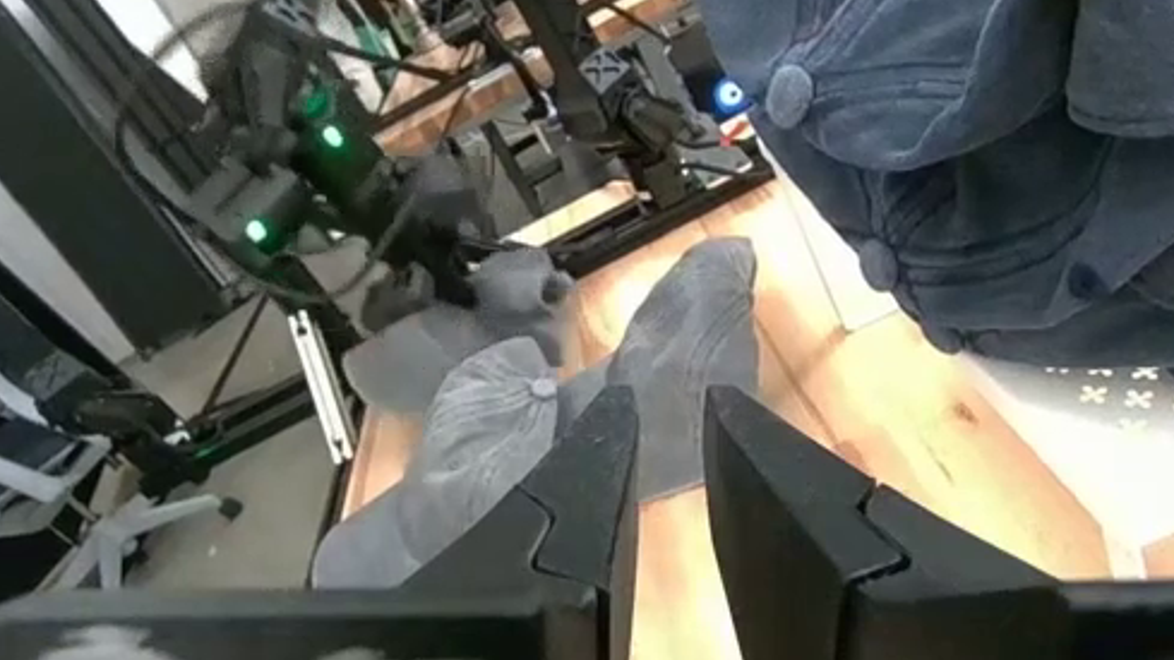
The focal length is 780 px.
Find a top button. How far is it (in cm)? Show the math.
Location: (788, 99)
Endpoints: (789, 66), (789, 128)
Size in the image = 128 - 66 = 62 px
True size ≈ 1.8 cm
Depth = focal length · true size / size in the image = 780 · 1.8 / 62 = 22.6 cm
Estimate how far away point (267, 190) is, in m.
0.516
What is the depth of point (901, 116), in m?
0.199
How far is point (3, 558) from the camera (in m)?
2.589
